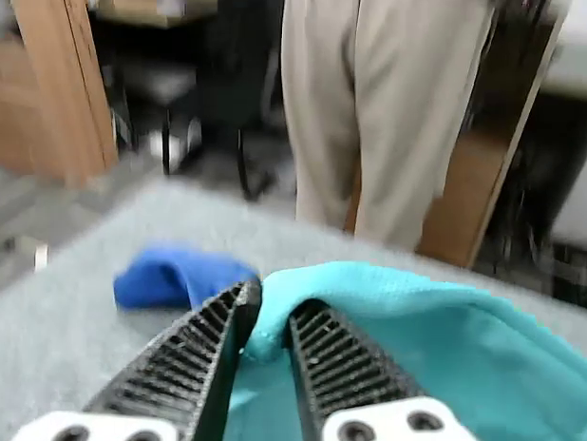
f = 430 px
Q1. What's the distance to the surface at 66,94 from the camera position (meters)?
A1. 1.84 meters

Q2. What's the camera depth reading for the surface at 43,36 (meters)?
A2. 1.70 meters

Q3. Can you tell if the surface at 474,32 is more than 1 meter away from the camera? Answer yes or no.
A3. no

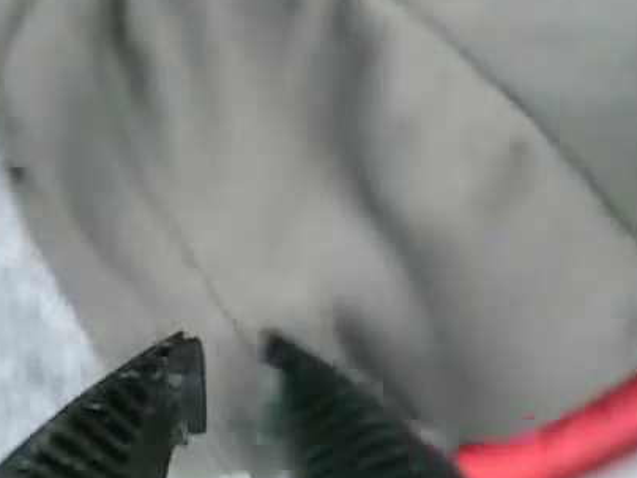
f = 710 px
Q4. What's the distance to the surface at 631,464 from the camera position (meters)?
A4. 0.17 meters

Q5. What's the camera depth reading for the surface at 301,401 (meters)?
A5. 0.11 meters

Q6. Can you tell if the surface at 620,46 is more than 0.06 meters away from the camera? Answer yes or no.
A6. yes

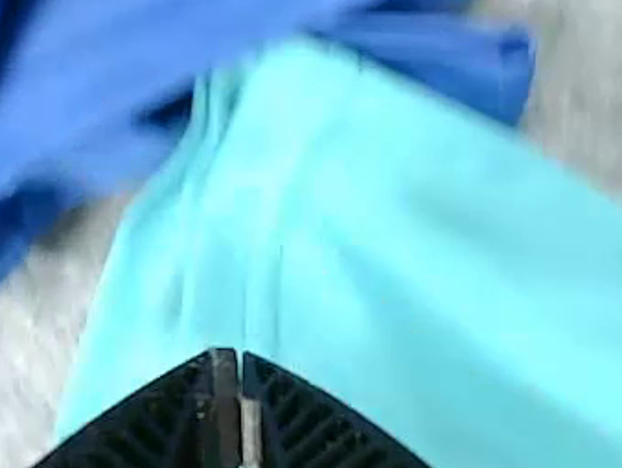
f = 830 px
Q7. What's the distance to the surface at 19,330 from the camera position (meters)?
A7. 0.18 meters

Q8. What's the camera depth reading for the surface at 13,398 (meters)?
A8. 0.19 meters

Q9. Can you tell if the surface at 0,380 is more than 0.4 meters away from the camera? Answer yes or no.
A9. no

